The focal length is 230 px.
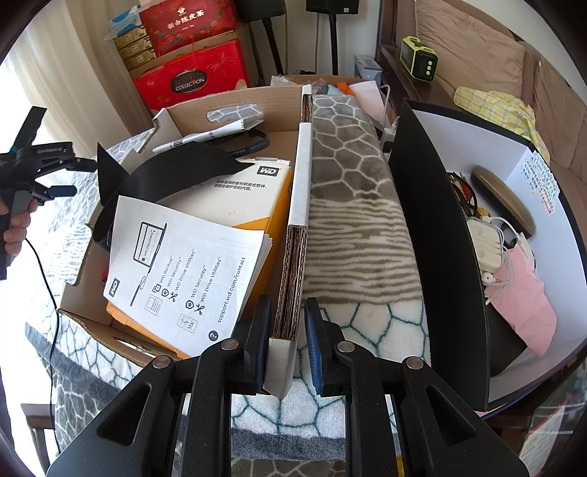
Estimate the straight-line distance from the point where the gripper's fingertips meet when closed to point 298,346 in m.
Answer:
0.032

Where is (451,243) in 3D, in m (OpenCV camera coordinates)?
(0.130, -0.001, 0.147)

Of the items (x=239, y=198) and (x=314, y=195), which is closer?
(x=239, y=198)

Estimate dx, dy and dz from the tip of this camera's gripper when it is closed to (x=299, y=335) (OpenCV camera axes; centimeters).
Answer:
(0.6, 2.3, 1.1)

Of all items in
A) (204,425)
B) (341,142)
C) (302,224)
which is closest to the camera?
(204,425)

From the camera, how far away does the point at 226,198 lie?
0.146 m

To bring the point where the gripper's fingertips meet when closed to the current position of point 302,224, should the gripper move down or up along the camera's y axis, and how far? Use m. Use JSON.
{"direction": "up", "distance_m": 0.046}

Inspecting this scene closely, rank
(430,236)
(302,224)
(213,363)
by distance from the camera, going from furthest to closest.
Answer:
(430,236)
(302,224)
(213,363)

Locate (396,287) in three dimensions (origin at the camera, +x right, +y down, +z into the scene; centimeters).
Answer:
(7.9, 3.1, 14.9)

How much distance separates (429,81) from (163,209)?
57.5cm

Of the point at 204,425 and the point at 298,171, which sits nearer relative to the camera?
the point at 204,425

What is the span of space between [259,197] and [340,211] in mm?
74

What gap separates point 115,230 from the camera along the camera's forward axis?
0.424 ft

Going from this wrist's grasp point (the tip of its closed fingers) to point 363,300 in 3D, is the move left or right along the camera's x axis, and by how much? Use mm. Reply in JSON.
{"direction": "right", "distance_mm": 51}

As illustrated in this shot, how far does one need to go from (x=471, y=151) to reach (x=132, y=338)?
1.586 ft

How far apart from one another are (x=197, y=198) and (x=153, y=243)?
4.5cm

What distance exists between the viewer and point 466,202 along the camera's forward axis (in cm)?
23.7

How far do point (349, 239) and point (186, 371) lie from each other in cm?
14.3

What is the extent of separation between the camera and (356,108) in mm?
258

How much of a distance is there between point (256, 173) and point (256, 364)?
12.4 cm

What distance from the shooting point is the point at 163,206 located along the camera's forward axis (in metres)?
0.134

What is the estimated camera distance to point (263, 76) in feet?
2.551

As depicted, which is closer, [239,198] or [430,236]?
[239,198]

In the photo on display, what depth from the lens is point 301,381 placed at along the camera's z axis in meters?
0.126

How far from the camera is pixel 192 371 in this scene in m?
0.066

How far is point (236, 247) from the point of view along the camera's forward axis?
0.391 ft

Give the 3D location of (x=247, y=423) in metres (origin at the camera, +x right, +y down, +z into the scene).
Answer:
(-0.027, 0.120, 0.113)
